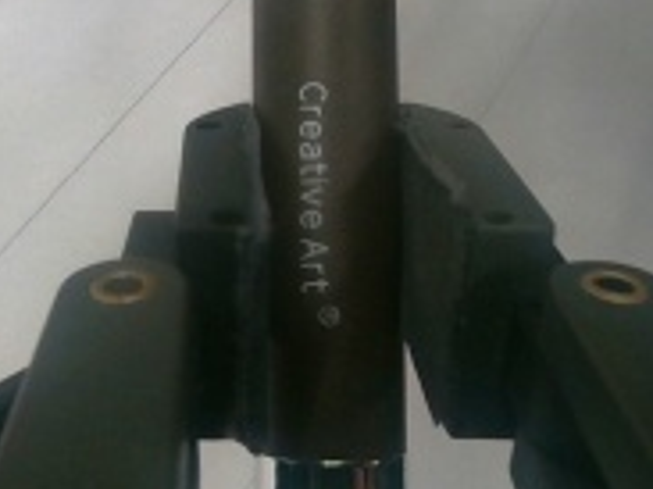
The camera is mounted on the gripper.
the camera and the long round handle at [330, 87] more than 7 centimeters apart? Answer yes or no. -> Yes
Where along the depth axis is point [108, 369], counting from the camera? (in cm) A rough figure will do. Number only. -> 7
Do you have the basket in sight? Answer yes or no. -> No
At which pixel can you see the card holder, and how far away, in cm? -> Not visible
